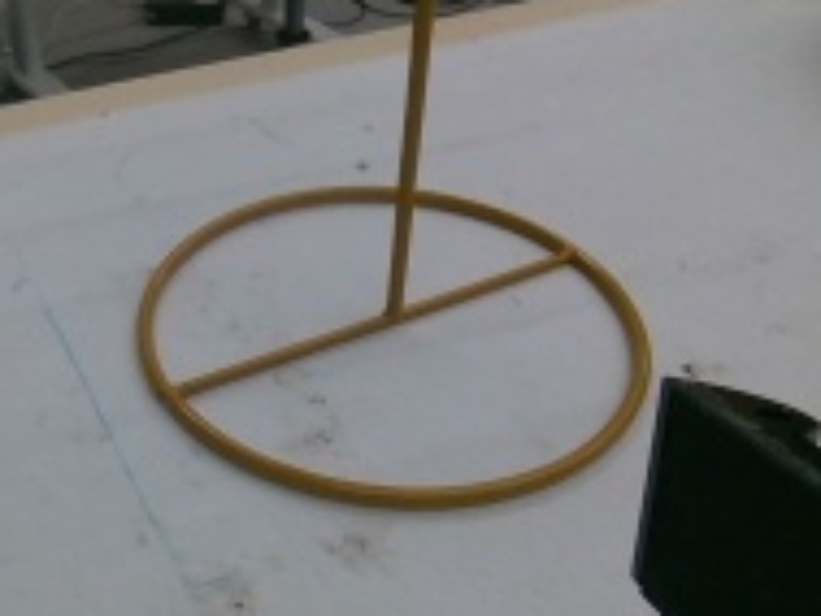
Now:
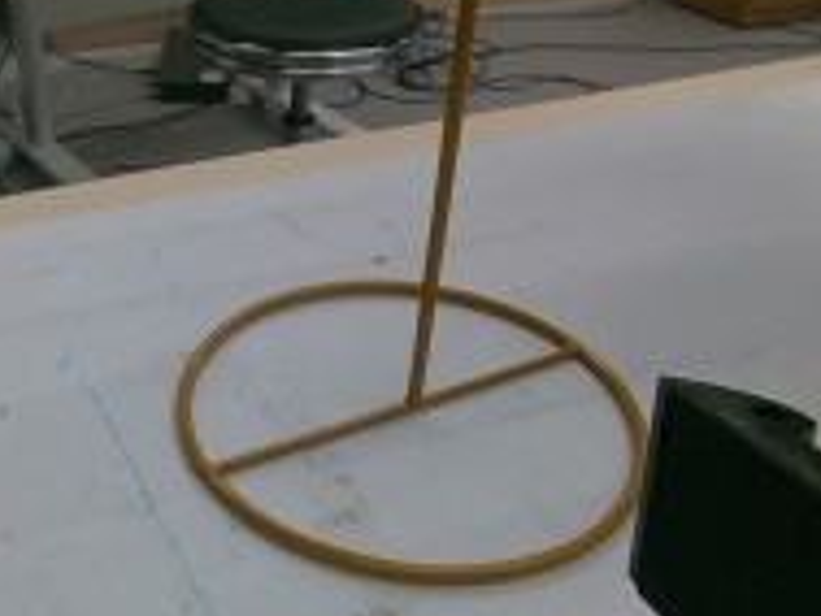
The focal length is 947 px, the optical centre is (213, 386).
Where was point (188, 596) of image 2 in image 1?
[144, 527]
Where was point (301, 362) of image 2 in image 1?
[274, 275]
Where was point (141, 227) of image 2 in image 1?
[106, 139]
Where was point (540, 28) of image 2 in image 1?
out of view
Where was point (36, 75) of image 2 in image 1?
out of view
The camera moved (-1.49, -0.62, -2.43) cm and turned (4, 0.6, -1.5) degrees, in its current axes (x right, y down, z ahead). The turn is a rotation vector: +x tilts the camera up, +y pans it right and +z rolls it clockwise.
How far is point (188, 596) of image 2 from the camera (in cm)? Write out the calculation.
Same point in image 1: (144, 527)
Lens distortion: small
With the camera's turn undone = (144, 527) rotated by (-4, -0.6, 1.5) degrees = (128, 594)
Disparity in x = 128 - 188 = -60 px
Pixels from centre = 128 - 213 = -85 px
Depth = (focal length × move right - pixels from centre × move ahead) / disparity = (947 × (-1.49) - (-85) × (-2.43)) / (-60) = (-1411.03 - 206.55) / (-60) = -1617.58 / (-60) = 27.0 cm
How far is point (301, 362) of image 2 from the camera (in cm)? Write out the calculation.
Same point in image 1: (274, 275)
Lens distortion: small
With the camera's turn undone = (274, 275) rotated by (-4, -0.6, 1.5) degrees = (266, 343)
Disparity in x = 266 - 301 = -35 px
Pixels from centre = 266 - 213 = 53 px
Depth = (focal length × move right - pixels from centre × move ahead) / disparity = (947 × (-1.49) - 53 × (-2.43)) / (-35) = (-1411.03 - (-128.79)) / (-35) = -1282.24 / (-35) = 36.6 cm
